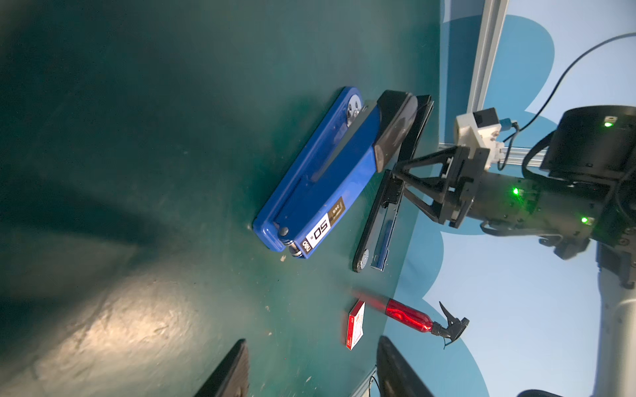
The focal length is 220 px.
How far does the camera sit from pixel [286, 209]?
147 millimetres
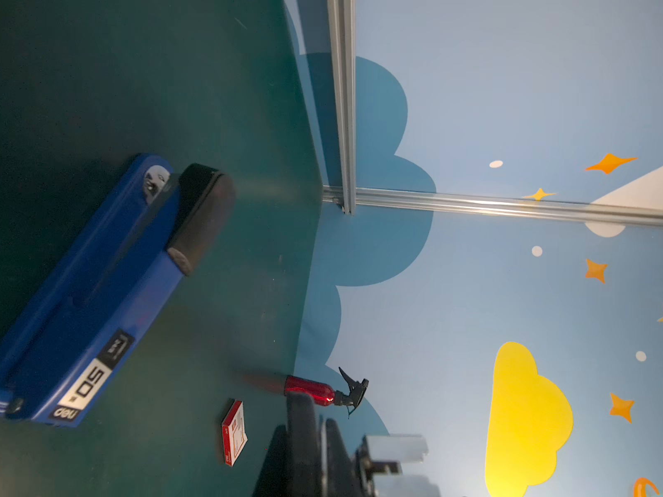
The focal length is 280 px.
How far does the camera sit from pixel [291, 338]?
633 millimetres
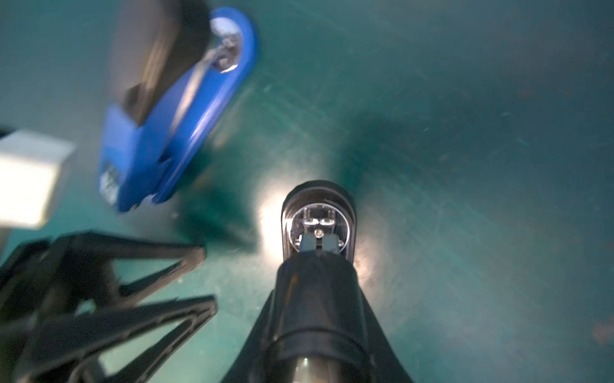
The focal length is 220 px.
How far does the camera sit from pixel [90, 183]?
205 millimetres
